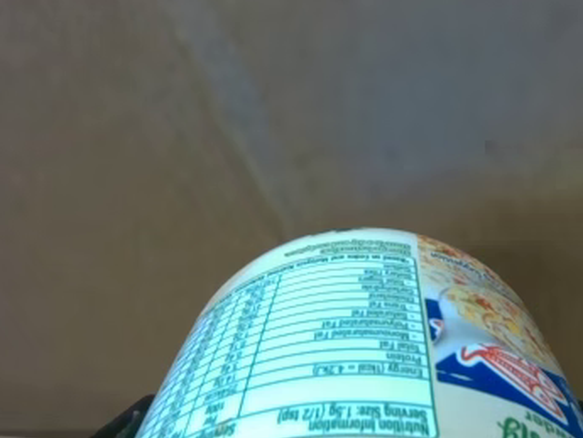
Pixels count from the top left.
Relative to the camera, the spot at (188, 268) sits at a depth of 22 centimetres.
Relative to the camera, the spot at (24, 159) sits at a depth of 20 centimetres.
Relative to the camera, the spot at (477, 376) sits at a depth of 7 centimetres.
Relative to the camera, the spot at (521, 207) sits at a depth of 16 centimetres.
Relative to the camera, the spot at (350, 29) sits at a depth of 14 centimetres.
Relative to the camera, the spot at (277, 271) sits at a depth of 9 centimetres.
